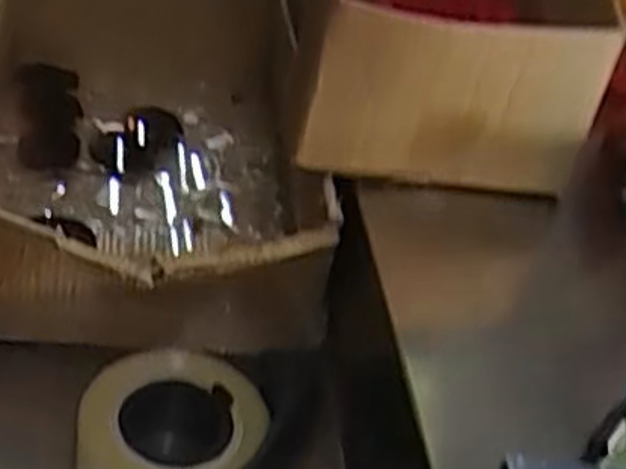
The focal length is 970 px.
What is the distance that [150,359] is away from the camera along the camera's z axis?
63.6cm

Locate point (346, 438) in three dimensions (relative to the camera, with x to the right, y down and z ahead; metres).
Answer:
(0.026, 0.161, 0.760)

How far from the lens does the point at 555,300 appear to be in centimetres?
77.3

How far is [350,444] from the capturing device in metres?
0.761

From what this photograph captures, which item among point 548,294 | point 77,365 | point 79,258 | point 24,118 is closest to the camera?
point 79,258

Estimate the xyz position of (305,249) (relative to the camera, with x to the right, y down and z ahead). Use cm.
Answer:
(-0.5, 1.0, 66.1)

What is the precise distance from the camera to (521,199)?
2.399 ft

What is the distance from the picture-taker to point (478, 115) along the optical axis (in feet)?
2.246

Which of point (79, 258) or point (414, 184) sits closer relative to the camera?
point (79, 258)

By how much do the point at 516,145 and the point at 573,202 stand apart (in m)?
0.066

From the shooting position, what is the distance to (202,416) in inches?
25.38

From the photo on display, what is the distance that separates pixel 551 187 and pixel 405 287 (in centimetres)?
14.0

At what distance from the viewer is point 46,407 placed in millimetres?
707

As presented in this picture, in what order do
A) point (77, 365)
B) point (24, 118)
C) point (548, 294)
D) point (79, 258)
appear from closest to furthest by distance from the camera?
point (79, 258)
point (77, 365)
point (548, 294)
point (24, 118)

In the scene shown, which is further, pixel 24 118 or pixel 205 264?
pixel 24 118

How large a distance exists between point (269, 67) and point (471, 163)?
0.310m

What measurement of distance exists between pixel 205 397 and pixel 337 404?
13.7 centimetres

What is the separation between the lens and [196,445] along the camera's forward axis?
637 millimetres

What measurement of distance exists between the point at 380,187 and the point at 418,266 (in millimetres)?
84

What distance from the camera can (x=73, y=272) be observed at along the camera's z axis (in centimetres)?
63.2

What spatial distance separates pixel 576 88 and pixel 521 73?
0.043 metres

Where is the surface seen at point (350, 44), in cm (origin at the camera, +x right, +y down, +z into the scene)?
(2.4, -12.1, 62.3)
